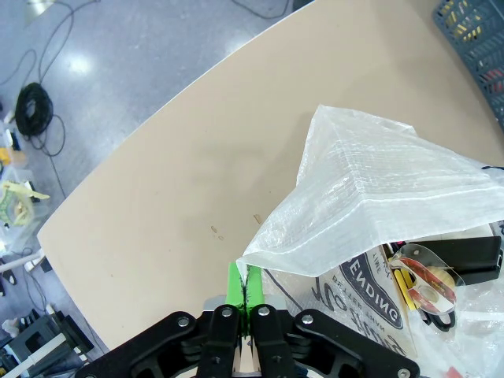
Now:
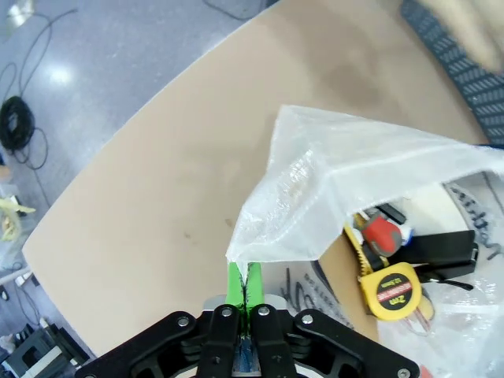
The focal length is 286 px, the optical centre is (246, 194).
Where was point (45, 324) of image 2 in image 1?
[51, 311]
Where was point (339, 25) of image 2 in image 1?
[374, 29]
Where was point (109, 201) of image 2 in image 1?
[132, 193]
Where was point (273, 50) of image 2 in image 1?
[308, 50]
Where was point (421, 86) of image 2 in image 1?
[451, 95]
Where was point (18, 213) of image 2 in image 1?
[32, 198]
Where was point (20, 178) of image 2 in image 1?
[36, 164]
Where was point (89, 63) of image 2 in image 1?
[111, 53]
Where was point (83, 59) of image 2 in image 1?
[105, 49]
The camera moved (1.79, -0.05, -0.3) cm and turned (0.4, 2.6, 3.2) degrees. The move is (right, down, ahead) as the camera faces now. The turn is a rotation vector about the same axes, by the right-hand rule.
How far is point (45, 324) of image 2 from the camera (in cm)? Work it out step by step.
Match in image 1: (51, 311)
Lens distortion: too large to triangulate
Depth: about 155.1 cm
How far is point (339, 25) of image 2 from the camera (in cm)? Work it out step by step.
Match in image 1: (374, 29)
Lens distortion: too large to triangulate
Depth: about 30.4 cm
